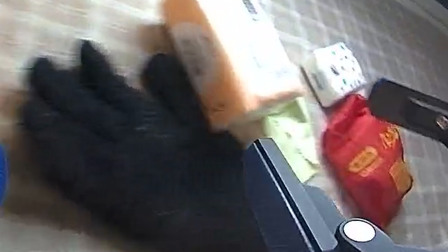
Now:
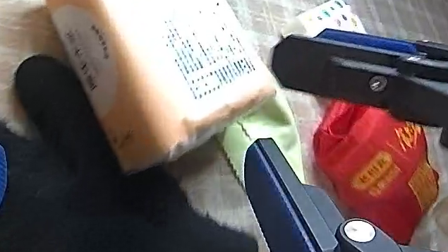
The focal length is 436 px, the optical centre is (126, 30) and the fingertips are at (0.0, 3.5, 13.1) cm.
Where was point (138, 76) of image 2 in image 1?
[231, 70]
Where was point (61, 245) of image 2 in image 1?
[175, 169]
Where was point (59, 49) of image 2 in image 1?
[173, 50]
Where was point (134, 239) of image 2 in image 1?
[217, 173]
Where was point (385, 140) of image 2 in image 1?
[372, 140]
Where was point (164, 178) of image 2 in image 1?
[233, 138]
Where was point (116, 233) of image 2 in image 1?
[206, 167]
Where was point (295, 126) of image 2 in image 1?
[310, 124]
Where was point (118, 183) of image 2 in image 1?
[207, 137]
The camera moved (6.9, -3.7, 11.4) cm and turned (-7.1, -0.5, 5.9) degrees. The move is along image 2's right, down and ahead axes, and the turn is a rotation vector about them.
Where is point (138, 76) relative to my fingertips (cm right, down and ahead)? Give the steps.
Match in image 1: (231, 70)
Lens distortion: small
With the camera's turn undone = (231, 70) rotated by (7.1, 0.5, -5.9) degrees = (236, 5)
Disparity in x = 236 - 138 = 98 px
Pixels from centre = 236 - 126 = 110 px
Depth = (focal length * move right - pixels from centre * move ahead) / disparity = (436 * 6.9 - 110 * 11.4) / 98 = (3008.4 - 1254) / 98 = 1754.4 / 98 = 17.9 cm
Right of the camera = (x - centre x) * depth / focal length = (138 - 126) * 17.9 / 436 = 0.5 cm
Down from the camera = (y - centre y) * depth / focal length = (76 - 30) * 17.9 / 436 = 1.9 cm
Offset = (right, down, depth) - fingertips = (0.5, 1.9, 17.9) - (0.0, 3.5, 13.1) = (0.5, -1.6, 4.8) cm
Between the fingers? no
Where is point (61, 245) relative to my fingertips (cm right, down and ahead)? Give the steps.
Match in image 1: (175, 169)
Lens distortion: too large to triangulate
Depth by eye ~ 16.5 cm
Right of the camera ~ -2.7 cm
Down from the camera ~ 9.0 cm
Offset = (right, down, depth) - fingertips = (-2.7, 9.0, 16.5) - (0.0, 3.5, 13.1) = (-2.7, 5.5, 3.4) cm
Between the fingers? no
